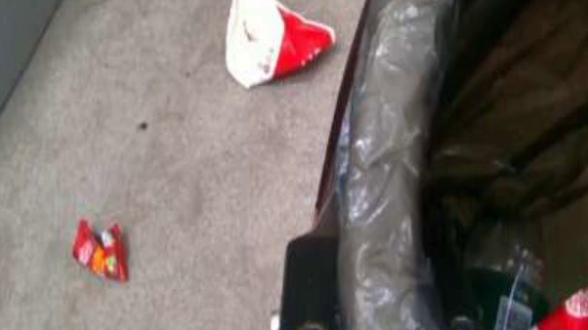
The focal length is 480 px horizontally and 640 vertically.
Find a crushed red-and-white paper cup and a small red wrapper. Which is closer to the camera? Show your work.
Crushed red-and-white paper cup: pixel (272, 40), depth ≈ 64.4 cm
Small red wrapper: pixel (100, 253), depth ≈ 57.2 cm
Compare the depths: 57.2 < 64.4
Answer: small red wrapper
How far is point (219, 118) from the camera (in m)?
0.66
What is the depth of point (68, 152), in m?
0.65
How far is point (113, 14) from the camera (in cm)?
77.0
